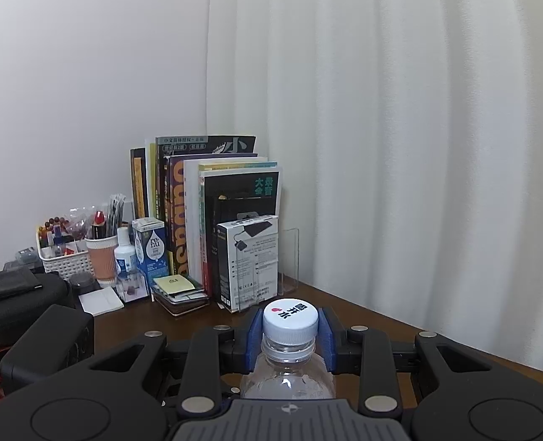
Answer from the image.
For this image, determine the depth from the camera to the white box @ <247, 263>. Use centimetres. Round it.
50

